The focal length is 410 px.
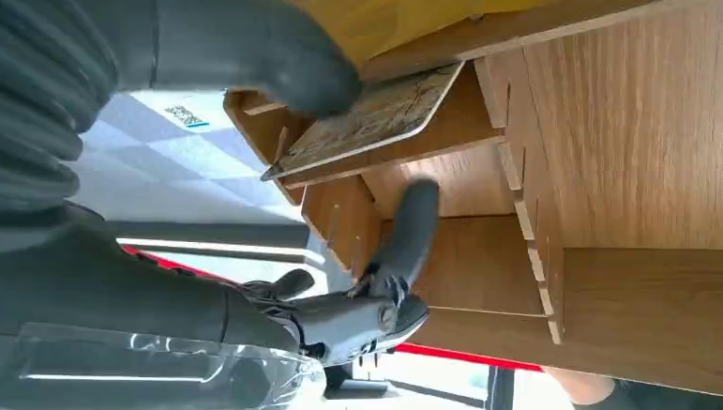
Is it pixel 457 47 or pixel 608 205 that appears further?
pixel 608 205

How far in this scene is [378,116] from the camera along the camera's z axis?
0.352ft

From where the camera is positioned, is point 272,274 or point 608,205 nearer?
point 608,205

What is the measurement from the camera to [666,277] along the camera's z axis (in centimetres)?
18.3

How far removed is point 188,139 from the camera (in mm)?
2159

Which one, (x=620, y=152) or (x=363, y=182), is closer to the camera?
(x=620, y=152)

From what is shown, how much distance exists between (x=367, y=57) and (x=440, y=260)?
12.3 cm

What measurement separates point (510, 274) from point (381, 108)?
12.0 cm

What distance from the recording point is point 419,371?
3.313 metres

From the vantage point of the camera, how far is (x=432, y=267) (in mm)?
217

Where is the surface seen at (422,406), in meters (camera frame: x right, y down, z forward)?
(0.482, 1.599, 3.212)

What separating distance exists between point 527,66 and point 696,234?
11.0 centimetres

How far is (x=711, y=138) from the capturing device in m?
0.144

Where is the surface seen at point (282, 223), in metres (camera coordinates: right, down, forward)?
(-0.654, 0.155, 3.365)

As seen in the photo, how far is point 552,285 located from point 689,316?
59 millimetres

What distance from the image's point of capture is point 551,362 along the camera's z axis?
19.2cm

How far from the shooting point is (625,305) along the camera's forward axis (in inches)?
7.32
